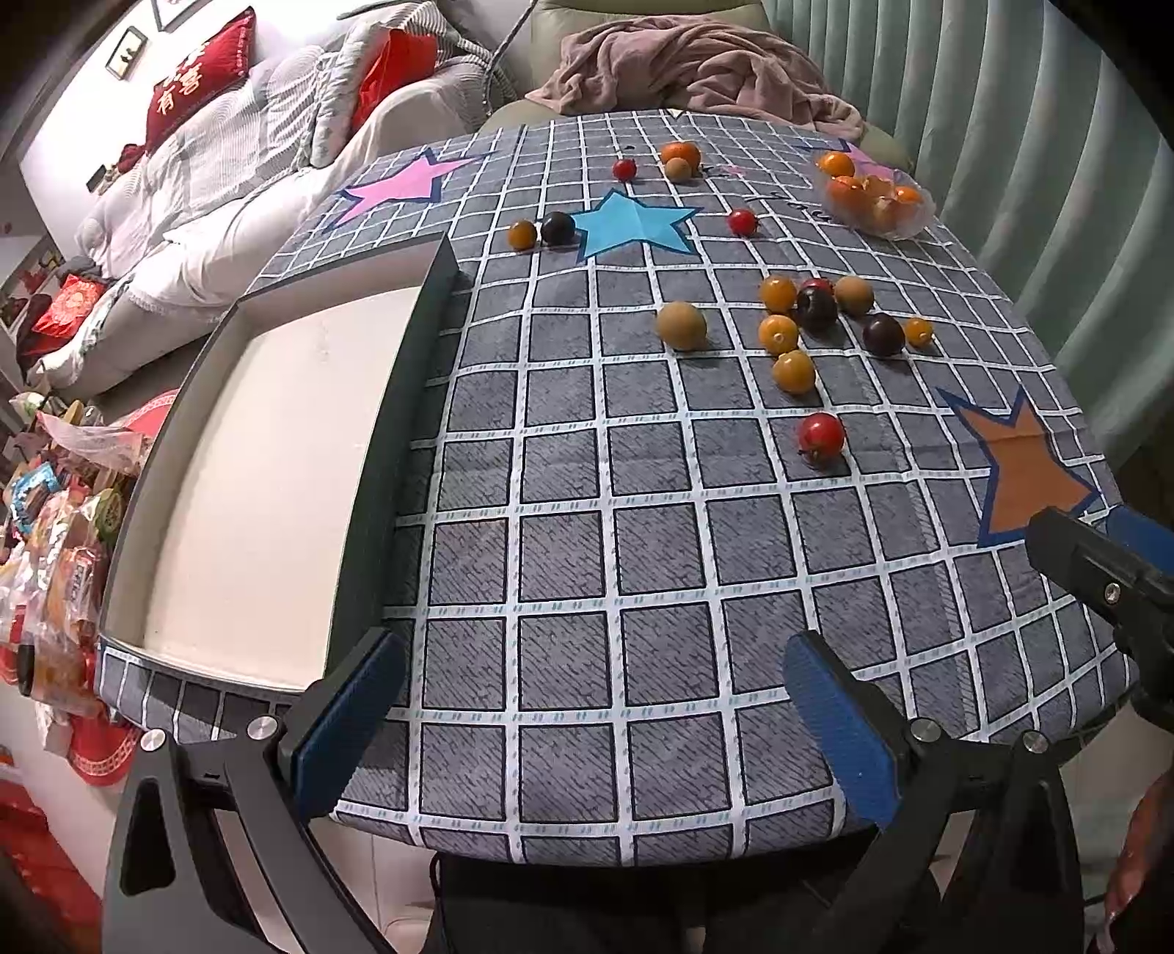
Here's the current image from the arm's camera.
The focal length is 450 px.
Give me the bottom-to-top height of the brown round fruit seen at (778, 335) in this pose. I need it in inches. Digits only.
0.7
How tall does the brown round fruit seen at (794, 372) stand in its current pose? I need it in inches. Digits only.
0.6
